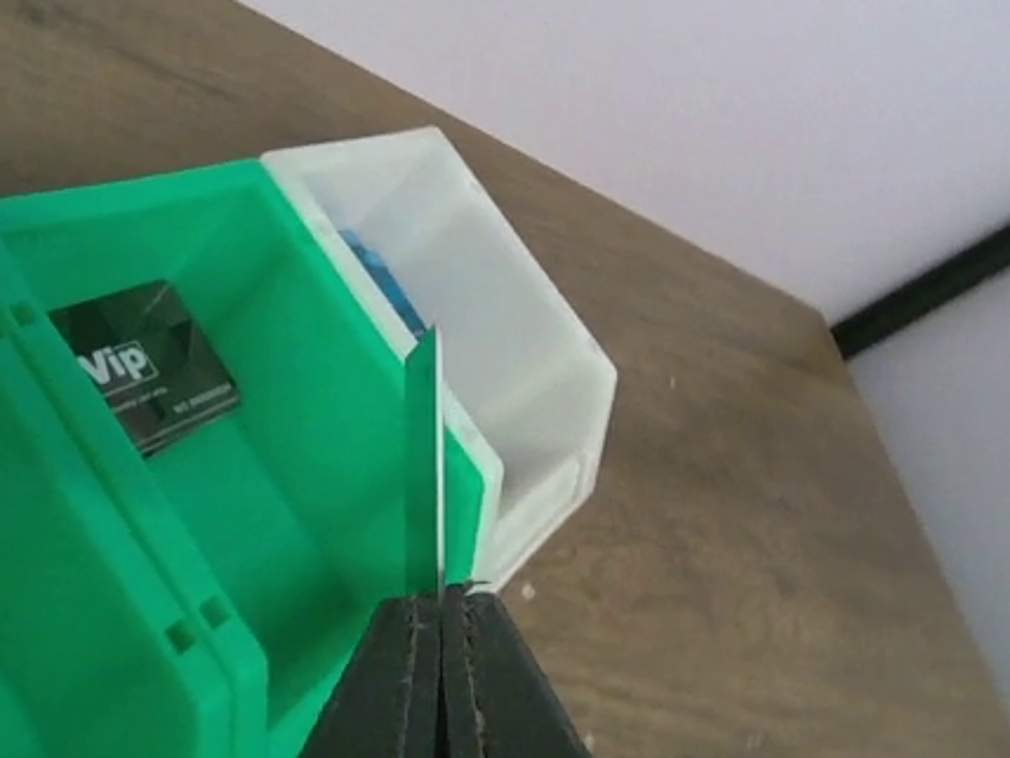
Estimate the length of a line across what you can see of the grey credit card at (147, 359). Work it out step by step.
True size ≈ 5.7 cm
Opposite edges: (107, 294), (192, 430)
Size in the image = sqrt((192 - 107)^2 + (430 - 294)^2) = 160 px
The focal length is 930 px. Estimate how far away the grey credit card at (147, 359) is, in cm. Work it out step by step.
Distance from the camera = focal length * true size / size in the image = 930 * 5.7 / 160 = 33.1 cm
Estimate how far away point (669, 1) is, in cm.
57.0
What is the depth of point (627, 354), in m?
0.593
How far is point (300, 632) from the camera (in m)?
0.323
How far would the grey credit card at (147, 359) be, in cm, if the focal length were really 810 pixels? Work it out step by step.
Distance from the camera = focal length * true size / size in the image = 810 * 5.7 / 160 = 28.9 cm
